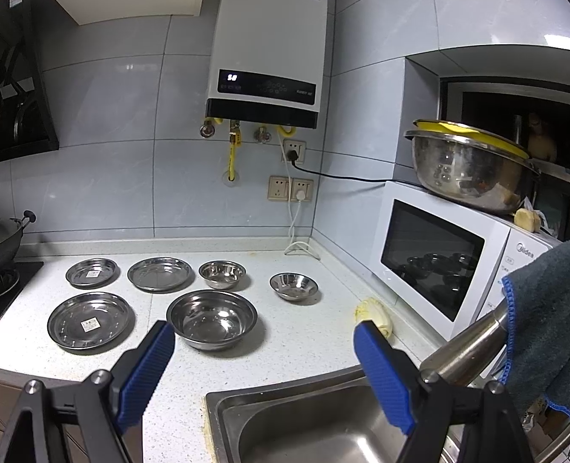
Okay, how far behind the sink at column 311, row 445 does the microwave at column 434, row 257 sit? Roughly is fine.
13 cm
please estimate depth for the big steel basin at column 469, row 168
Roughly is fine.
36 cm
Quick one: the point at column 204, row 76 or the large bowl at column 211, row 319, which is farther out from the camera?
the point at column 204, row 76
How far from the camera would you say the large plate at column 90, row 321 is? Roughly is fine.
46 cm
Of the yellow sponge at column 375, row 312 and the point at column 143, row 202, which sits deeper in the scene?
the point at column 143, row 202
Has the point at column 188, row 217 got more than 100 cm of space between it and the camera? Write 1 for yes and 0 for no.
0
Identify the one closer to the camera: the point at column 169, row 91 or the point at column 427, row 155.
the point at column 427, row 155
